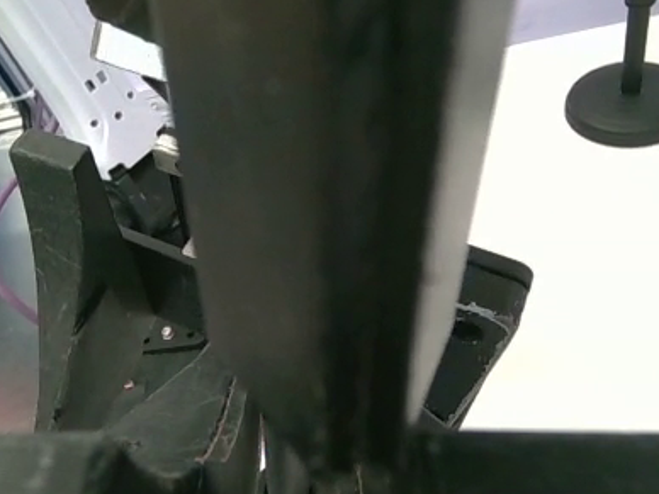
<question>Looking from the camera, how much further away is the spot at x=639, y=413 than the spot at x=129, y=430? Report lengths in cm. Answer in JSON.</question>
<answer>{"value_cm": 35}</answer>
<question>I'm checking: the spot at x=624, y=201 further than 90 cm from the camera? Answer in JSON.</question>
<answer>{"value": false}</answer>
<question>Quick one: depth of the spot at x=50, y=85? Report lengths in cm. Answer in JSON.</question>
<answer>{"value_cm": 44}</answer>
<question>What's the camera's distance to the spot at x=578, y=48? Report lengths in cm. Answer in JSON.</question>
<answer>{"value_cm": 70}</answer>
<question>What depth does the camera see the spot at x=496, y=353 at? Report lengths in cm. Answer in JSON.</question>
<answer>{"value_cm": 16}</answer>
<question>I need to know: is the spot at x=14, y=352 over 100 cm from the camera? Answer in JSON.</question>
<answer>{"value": false}</answer>
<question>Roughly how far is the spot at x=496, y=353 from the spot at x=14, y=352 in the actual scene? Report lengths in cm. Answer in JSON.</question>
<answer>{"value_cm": 55}</answer>
